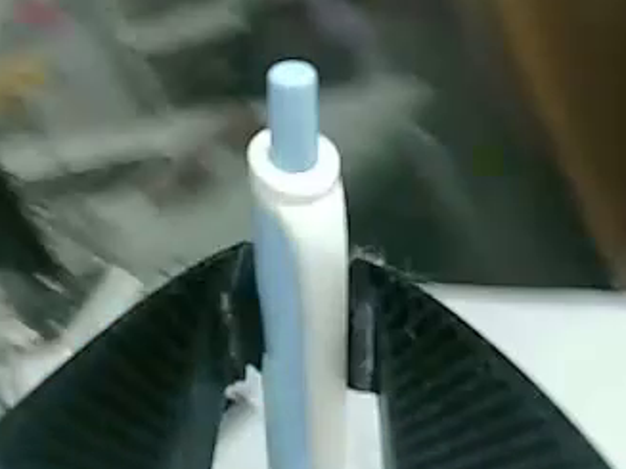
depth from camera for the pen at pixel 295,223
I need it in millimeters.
123
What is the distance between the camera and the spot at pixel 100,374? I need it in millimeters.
108
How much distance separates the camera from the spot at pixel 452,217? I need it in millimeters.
1384
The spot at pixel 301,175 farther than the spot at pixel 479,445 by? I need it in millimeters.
27
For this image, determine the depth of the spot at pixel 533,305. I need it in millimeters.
641
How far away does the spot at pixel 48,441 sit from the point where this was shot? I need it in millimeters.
96
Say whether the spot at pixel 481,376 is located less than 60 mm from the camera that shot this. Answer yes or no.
no
